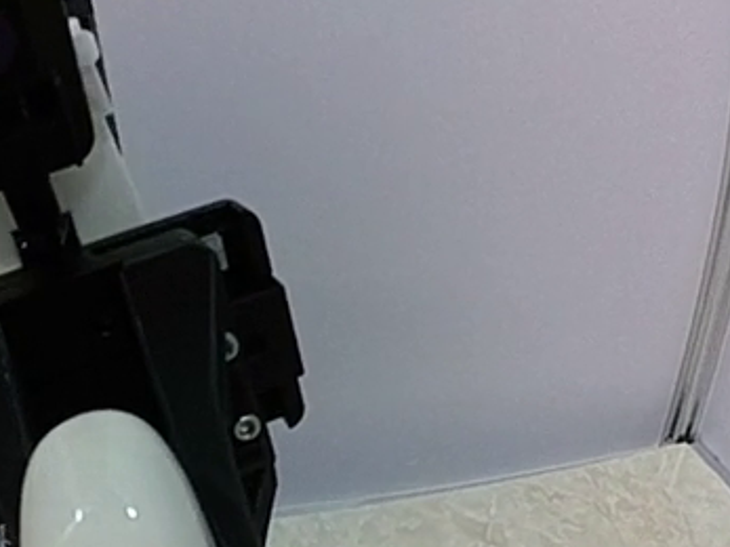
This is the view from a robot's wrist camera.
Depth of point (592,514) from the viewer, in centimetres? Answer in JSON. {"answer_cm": 65.9}
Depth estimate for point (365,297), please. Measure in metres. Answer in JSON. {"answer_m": 0.649}
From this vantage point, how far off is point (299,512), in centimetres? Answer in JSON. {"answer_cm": 65.6}
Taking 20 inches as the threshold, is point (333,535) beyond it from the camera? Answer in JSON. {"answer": true}
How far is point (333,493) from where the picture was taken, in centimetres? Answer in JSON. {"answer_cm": 72.5}
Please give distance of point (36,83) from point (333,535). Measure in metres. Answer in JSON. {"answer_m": 0.581}
